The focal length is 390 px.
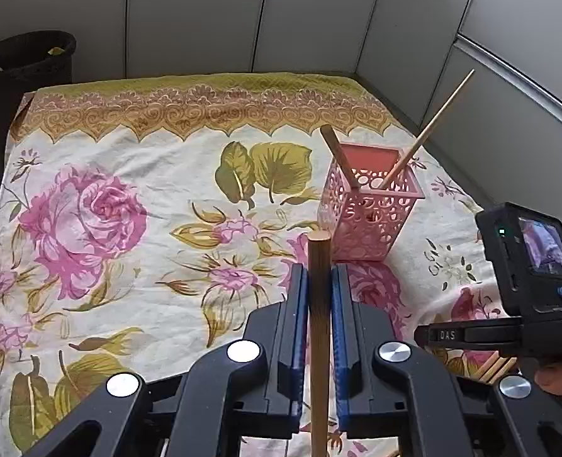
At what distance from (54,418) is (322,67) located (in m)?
1.28

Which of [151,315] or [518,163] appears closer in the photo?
[151,315]

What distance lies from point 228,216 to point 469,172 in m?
0.79

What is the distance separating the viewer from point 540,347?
17.1 cm

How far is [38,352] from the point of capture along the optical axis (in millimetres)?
268

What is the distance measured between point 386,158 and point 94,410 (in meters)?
0.37

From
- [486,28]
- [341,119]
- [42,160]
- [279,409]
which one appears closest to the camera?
[279,409]

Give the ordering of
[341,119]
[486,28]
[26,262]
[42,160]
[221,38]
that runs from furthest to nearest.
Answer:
1. [221,38]
2. [486,28]
3. [341,119]
4. [42,160]
5. [26,262]

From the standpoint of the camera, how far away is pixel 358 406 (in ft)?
0.23

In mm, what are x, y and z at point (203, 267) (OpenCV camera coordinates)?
(-74, 38, 366)

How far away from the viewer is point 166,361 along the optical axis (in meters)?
0.29

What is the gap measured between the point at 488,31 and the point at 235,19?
0.71m

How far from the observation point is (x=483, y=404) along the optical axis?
0.07 metres

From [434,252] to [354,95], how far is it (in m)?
0.36

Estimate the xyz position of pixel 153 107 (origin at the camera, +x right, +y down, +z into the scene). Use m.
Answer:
(-0.187, -0.168, 0.518)

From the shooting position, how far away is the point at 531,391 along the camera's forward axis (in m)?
0.06

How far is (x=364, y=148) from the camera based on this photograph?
1.244 feet

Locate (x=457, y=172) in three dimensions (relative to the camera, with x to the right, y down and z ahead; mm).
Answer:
(490, -150, 997)

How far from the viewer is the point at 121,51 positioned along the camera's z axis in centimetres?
94.3

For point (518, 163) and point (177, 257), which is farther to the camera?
point (518, 163)

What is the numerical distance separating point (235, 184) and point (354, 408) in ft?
1.31

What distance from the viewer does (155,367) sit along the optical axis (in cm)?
28.9

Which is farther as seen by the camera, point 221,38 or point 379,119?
point 221,38
